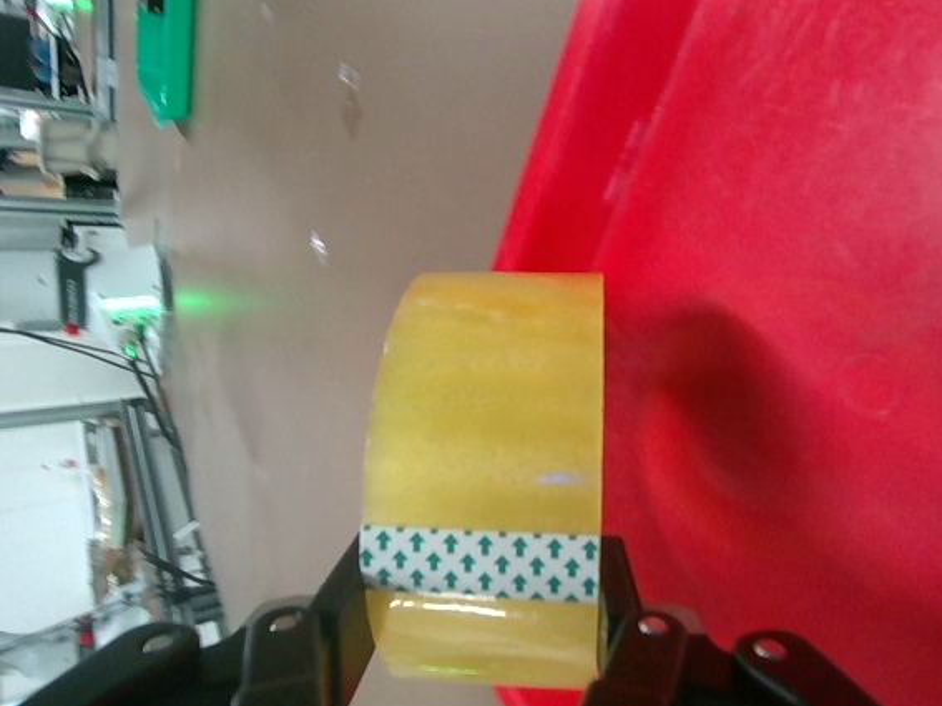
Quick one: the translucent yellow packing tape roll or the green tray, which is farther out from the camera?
The green tray.
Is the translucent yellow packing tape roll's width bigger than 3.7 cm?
Yes.
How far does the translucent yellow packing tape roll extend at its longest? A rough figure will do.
9 cm.
